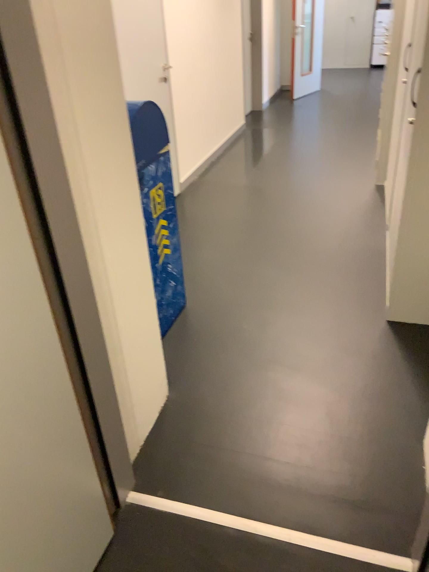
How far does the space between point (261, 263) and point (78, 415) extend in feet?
6.41

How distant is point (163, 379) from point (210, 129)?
3375 mm

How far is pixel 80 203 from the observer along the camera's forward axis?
3.86 ft

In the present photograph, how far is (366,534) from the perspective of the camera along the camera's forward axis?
4.74ft

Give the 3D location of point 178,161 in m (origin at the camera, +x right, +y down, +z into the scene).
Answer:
(-0.30, -1.04, 4.14)

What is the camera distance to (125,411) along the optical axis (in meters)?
1.52

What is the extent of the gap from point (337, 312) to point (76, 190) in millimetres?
1699

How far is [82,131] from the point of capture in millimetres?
1209

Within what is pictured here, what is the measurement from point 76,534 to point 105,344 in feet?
1.65

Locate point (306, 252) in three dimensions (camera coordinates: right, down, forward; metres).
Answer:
(0.60, -0.18, 3.08)

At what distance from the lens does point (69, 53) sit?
112cm

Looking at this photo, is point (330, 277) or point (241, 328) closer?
point (241, 328)

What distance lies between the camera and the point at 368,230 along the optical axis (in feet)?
10.9

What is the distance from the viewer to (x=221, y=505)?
1.55 metres

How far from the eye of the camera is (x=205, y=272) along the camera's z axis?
2932mm

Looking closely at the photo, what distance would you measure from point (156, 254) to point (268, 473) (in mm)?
1039

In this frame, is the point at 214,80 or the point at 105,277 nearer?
the point at 105,277

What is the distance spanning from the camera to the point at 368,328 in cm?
235

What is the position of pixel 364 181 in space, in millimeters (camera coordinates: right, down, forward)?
(1318, -865, 4152)

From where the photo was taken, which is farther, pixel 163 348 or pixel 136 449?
pixel 163 348

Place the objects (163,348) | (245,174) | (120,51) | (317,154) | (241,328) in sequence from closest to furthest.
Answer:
1. (163,348)
2. (241,328)
3. (120,51)
4. (245,174)
5. (317,154)

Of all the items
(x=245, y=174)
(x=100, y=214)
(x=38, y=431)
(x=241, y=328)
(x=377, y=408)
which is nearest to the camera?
(x=38, y=431)

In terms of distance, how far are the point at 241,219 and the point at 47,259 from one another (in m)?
2.68
